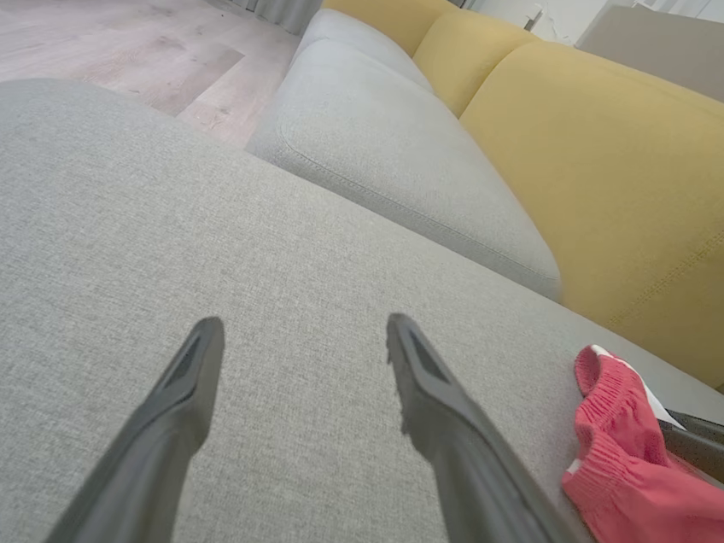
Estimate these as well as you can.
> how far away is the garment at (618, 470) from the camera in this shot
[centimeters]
approximately 23.5 cm
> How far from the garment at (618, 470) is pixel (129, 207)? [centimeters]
approximately 31.8 cm
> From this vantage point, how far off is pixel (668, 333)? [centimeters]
approximately 70.9 cm
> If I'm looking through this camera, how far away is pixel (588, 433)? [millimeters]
approximately 257 mm
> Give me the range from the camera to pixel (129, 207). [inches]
approximately 9.7 in
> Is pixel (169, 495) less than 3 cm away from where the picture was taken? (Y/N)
N
